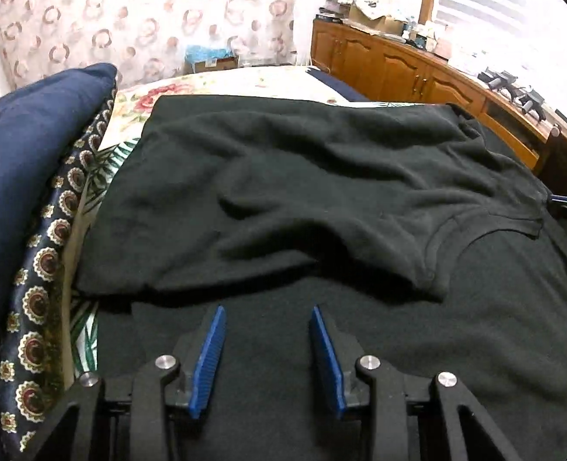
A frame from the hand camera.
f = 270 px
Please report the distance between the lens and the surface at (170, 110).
Approx. 18.8 cm.

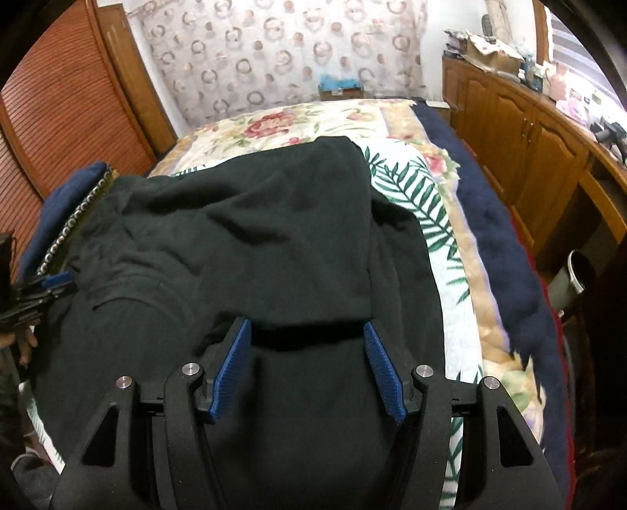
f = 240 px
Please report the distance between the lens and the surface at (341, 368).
Approx. 11.8 cm.

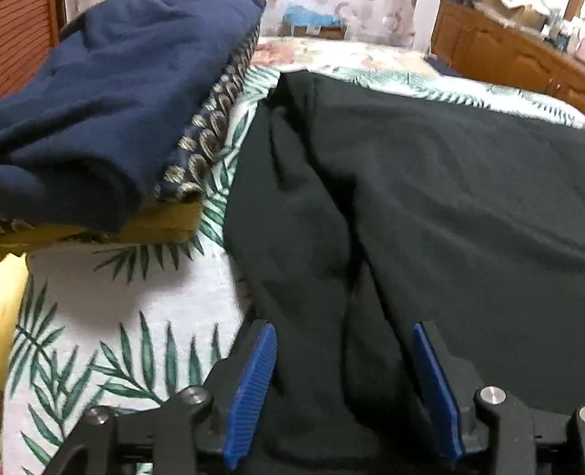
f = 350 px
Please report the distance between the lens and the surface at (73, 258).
Approx. 16.6 cm.

